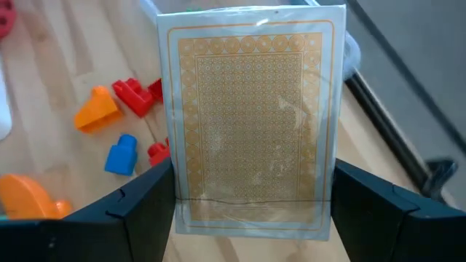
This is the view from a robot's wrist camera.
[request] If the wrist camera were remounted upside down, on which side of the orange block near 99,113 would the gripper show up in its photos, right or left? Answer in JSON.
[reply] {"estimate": "left"}
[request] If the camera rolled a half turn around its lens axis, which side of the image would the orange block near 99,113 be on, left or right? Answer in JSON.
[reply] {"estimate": "right"}
